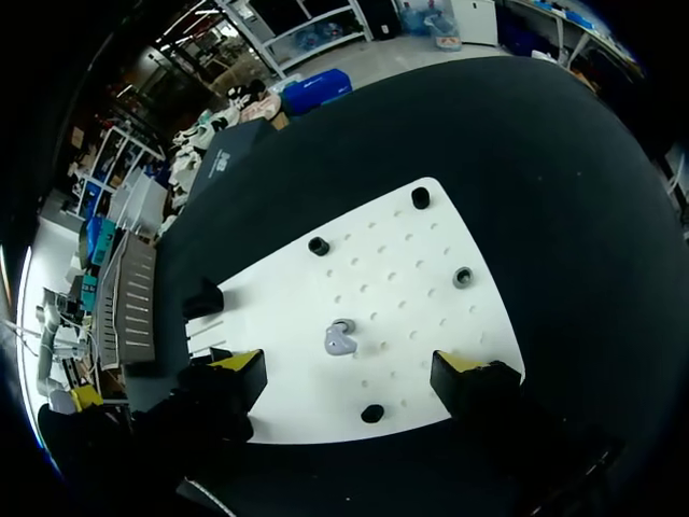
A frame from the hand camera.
1. how far away is point (262, 127) from the camera in this shot
Answer in a sentence.
Point (262, 127) sits 52.8cm from the camera.
2. What is the distance between the camera and point (233, 350)? Answer in a sentence.
The camera sees point (233, 350) at a depth of 18.0cm.
3. Range to point (323, 87)? Answer in a sentence.
Along the camera's viewing axis, point (323, 87) is 85.0cm out.
4. Find the distance between point (226, 316) and the camera. Answer in a sentence.
From the lens, point (226, 316) is about 19.1cm away.
5. Estimate how far from the lens point (495, 195) is. Answer in a sentence.
Point (495, 195) has a depth from the camera of 13.7cm.
6. Which sits further from the lens, point (259, 113) or point (450, 253)? Answer in a sentence.
Of point (450, 253) and point (259, 113), the more distant from the viewpoint is point (259, 113).
